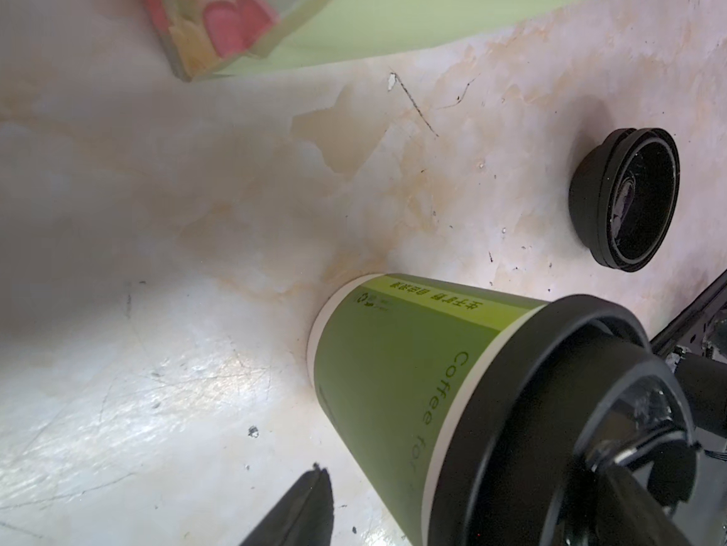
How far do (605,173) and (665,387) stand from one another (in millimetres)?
177

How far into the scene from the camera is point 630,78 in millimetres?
275

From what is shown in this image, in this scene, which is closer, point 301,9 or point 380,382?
point 301,9

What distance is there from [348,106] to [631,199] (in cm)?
21.6

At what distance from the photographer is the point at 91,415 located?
6.08 inches

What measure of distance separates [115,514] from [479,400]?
0.445 ft

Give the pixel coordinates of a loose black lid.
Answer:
(624, 199)

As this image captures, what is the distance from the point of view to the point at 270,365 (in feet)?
0.588

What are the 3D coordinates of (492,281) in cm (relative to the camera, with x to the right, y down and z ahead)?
(7.5, 0.4, 23.5)

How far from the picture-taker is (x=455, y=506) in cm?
8.6

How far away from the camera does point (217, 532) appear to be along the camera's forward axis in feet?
0.596

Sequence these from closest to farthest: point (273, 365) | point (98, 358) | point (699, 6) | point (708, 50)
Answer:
point (98, 358) → point (273, 365) → point (699, 6) → point (708, 50)

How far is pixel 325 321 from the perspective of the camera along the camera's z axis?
0.178m

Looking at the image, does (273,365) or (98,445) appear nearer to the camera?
(98,445)

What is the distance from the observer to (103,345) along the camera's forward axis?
152mm

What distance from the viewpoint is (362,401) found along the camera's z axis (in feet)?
0.433

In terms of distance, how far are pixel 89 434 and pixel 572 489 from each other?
0.145 meters

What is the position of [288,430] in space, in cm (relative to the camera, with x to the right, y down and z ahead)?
(-2.8, 6.0, 18.8)
